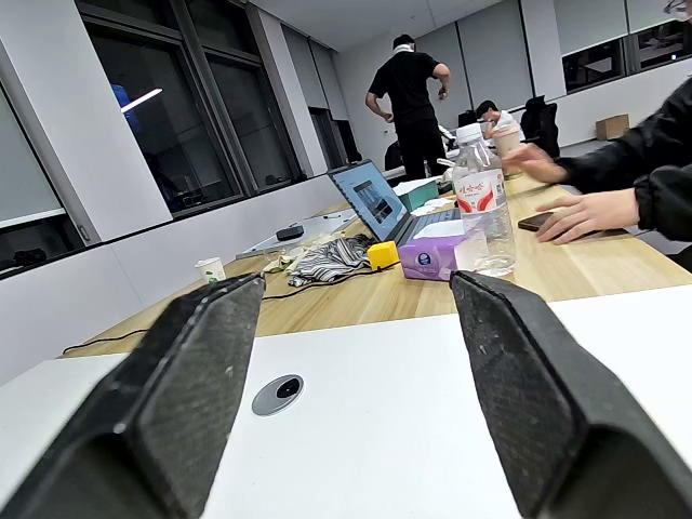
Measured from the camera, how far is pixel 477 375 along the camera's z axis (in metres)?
0.085

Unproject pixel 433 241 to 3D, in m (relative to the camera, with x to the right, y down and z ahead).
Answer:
(0.134, -0.048, 0.546)

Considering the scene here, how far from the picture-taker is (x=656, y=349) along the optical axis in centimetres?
26.2

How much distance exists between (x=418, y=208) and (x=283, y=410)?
1018mm

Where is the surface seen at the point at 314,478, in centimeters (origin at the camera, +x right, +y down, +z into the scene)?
(-3.0, 16.0, 25.2)

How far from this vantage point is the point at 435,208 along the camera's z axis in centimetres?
113.7

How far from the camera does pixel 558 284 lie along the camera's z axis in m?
0.434

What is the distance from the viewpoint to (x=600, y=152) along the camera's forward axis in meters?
0.779

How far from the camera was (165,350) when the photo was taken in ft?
0.194

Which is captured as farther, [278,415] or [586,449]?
[278,415]

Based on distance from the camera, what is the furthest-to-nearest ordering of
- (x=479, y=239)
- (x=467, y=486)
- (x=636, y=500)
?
(x=479, y=239), (x=467, y=486), (x=636, y=500)

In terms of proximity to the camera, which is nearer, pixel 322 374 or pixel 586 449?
pixel 586 449

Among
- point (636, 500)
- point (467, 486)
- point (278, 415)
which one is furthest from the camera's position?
point (278, 415)

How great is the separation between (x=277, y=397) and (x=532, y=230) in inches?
22.30

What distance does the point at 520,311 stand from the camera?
6.7 cm

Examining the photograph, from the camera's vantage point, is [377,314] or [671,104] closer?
[377,314]

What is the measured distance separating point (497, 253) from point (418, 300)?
0.134 metres

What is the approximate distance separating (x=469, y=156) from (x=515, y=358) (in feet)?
1.465

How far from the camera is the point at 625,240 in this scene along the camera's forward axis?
494 millimetres

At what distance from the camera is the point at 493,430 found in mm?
77

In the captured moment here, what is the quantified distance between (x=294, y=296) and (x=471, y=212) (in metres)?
0.398

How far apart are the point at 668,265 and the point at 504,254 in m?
0.184

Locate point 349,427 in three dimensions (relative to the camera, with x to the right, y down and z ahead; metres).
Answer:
(-0.003, 0.139, 0.290)
